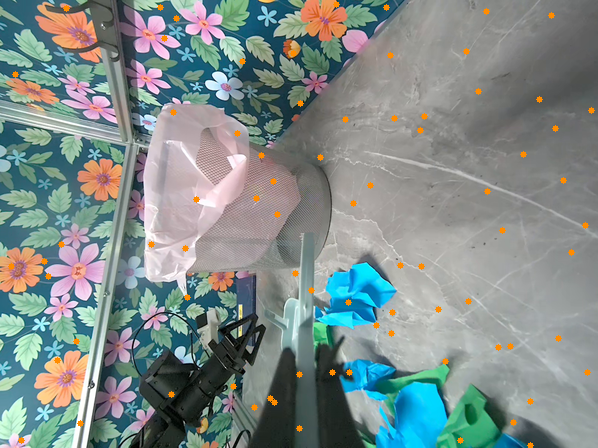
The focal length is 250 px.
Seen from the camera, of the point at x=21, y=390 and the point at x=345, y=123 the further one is the point at x=21, y=390.
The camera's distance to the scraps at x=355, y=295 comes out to 36.8 cm.
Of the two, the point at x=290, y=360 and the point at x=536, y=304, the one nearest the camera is the point at x=290, y=360.
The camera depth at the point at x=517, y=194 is 22.1 cm.
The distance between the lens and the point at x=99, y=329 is 68.5 cm.
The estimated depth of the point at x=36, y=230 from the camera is 66.9 cm.
